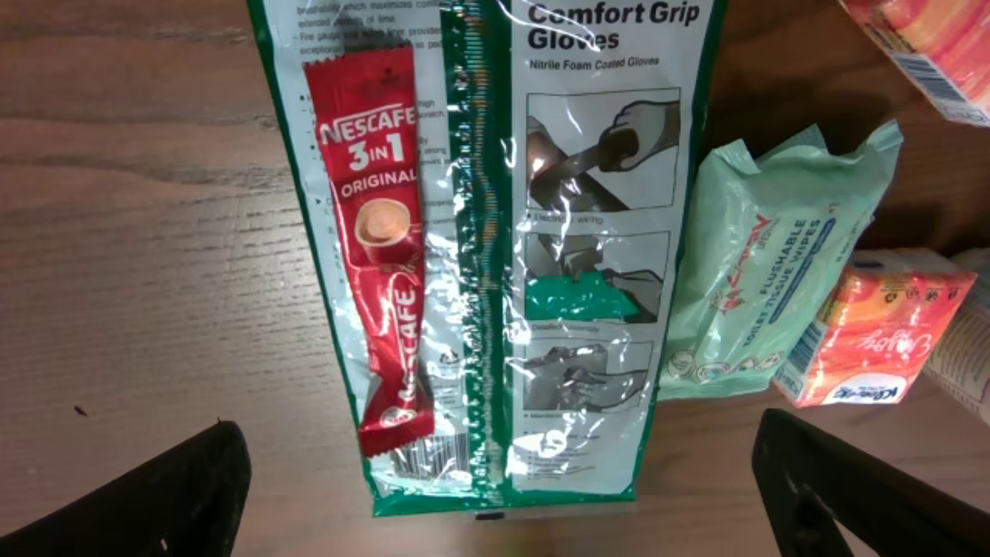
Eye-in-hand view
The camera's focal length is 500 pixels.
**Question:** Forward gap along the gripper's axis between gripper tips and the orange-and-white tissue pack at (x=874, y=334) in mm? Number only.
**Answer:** 109

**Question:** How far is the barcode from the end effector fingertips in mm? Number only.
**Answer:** 151

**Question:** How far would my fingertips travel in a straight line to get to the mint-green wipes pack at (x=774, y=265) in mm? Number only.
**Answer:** 140

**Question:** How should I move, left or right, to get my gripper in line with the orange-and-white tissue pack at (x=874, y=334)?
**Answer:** right

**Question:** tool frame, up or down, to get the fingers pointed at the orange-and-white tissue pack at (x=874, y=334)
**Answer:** down

